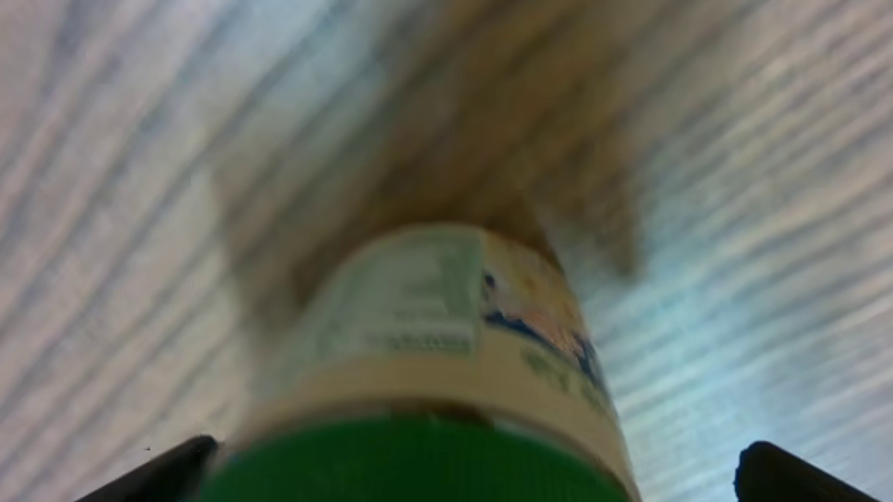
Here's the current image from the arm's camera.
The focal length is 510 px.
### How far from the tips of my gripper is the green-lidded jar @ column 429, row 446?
Distance is 1.7 in.

